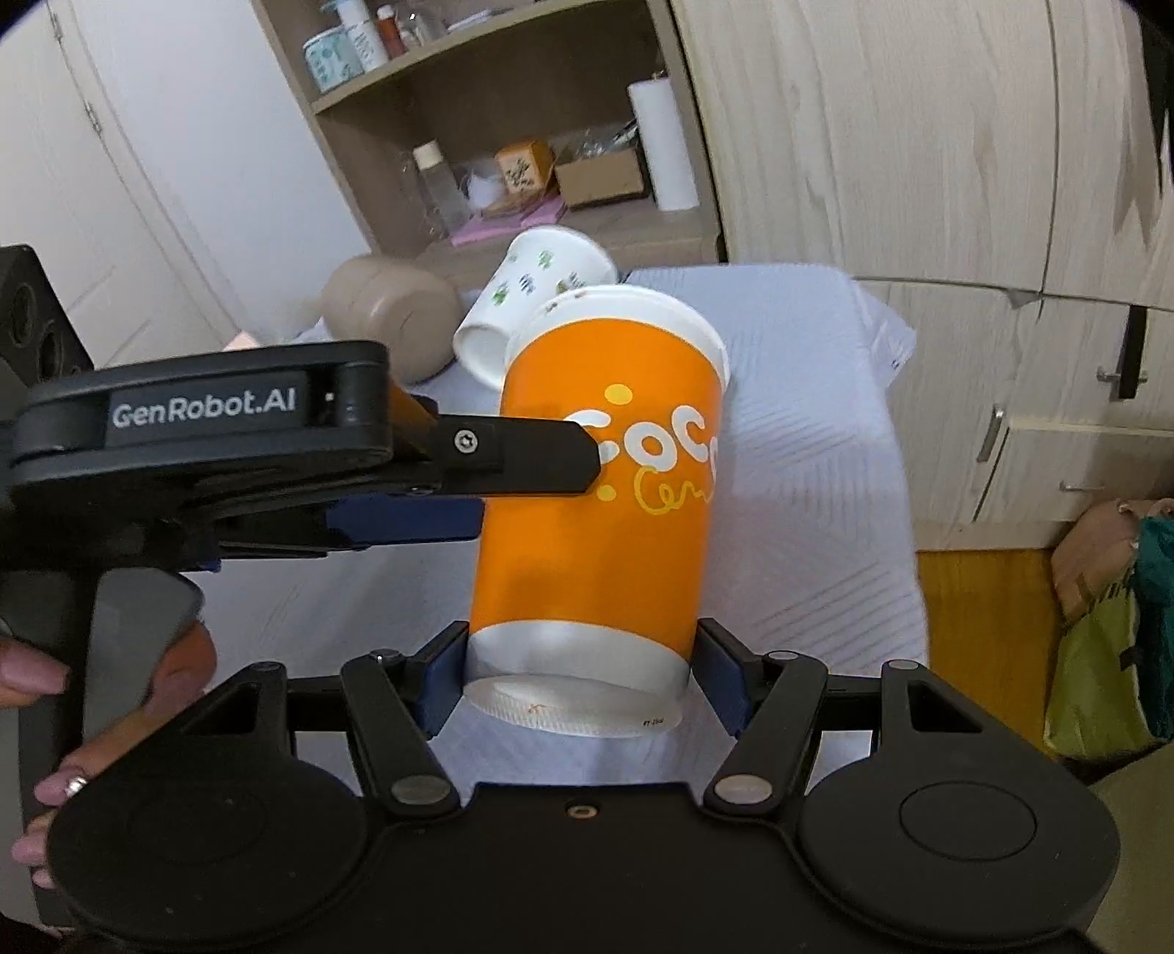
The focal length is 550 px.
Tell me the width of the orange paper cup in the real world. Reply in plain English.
The orange paper cup is roughly 4.9 centimeters across.
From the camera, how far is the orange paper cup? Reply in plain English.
The camera sees the orange paper cup at a depth of 11.6 centimeters.
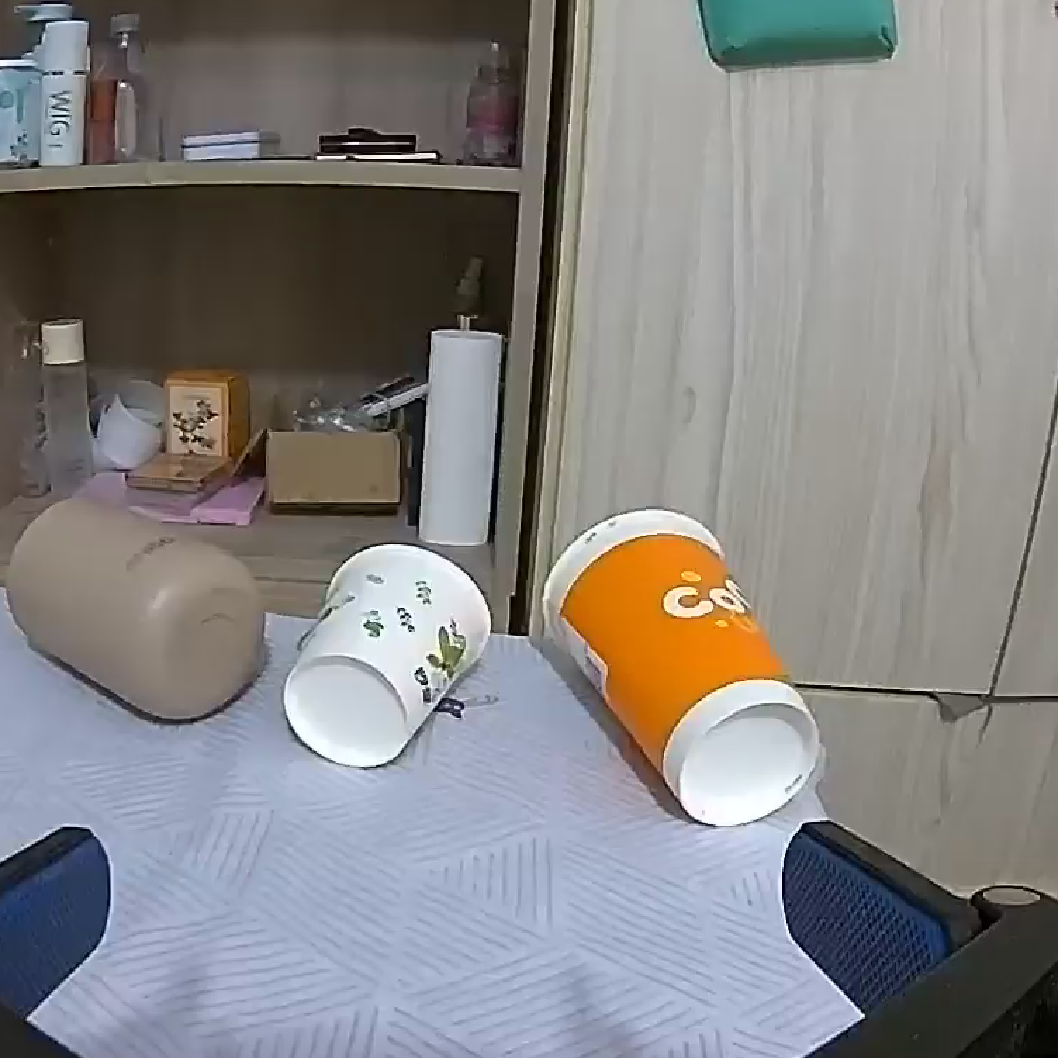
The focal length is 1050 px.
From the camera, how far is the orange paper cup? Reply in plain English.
The camera sees the orange paper cup at a depth of 42.9 centimeters.
